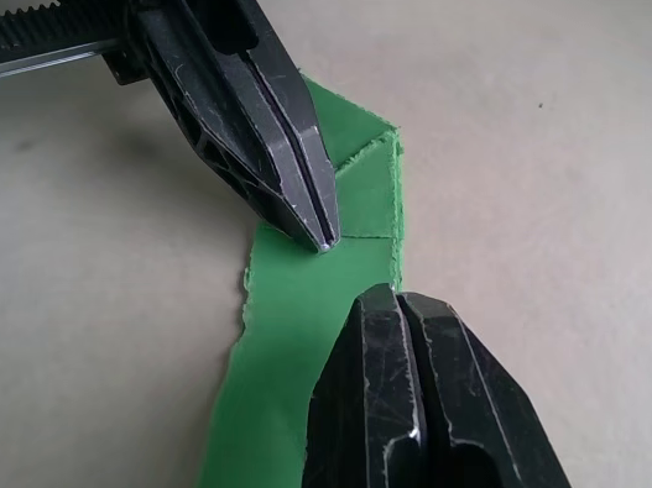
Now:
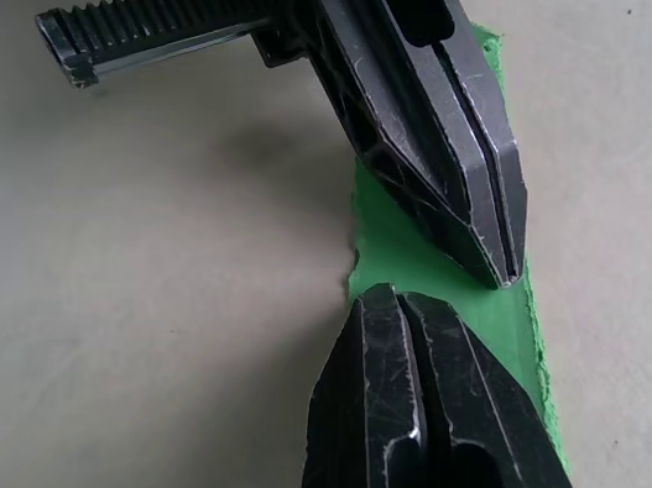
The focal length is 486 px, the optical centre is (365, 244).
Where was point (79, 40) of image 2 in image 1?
moved
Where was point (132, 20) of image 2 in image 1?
moved
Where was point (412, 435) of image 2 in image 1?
on the gripper
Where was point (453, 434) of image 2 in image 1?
on the gripper
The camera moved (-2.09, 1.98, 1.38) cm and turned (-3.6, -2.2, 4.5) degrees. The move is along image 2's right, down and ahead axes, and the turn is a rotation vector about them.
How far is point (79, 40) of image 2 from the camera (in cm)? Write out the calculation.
In image 1: it moved, so can't triangulate
Depth ~ 9.2 cm
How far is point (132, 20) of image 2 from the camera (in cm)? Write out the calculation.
In image 1: it moved, so can't triangulate
Depth ~ 9.6 cm
